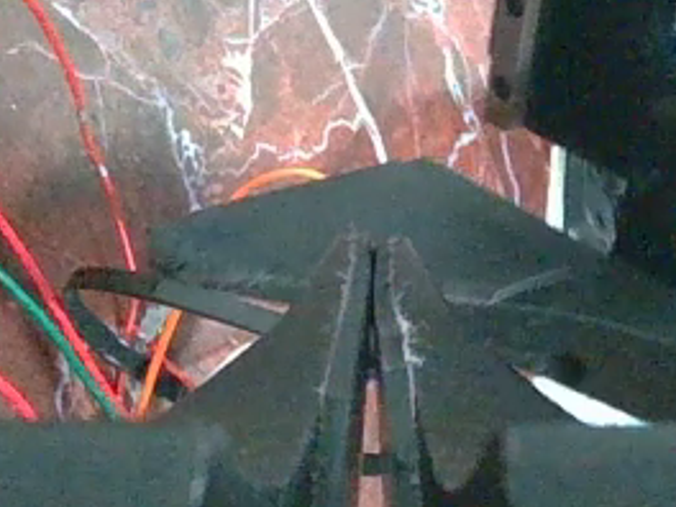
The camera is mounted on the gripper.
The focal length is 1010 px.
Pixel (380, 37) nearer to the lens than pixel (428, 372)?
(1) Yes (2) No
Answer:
2
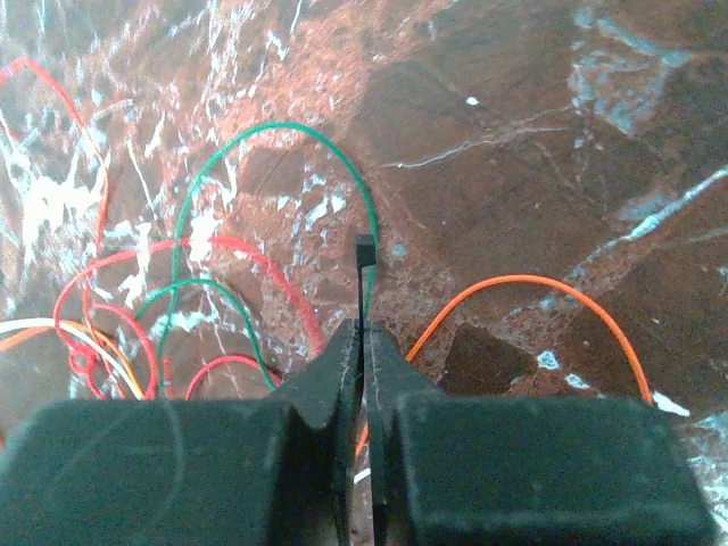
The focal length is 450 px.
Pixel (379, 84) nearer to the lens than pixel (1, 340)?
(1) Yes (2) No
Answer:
1
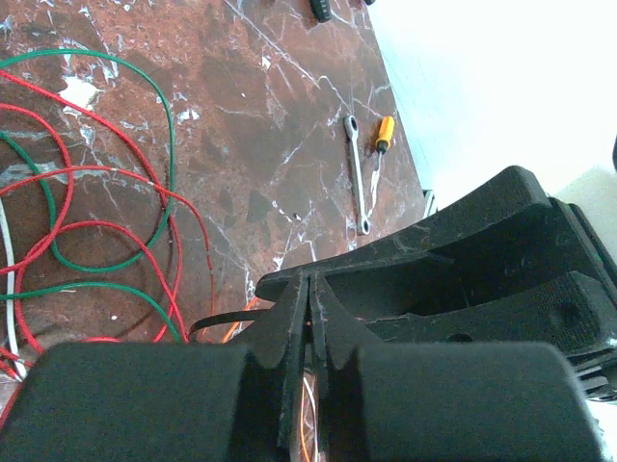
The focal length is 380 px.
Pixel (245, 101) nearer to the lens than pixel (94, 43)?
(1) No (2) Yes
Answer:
1
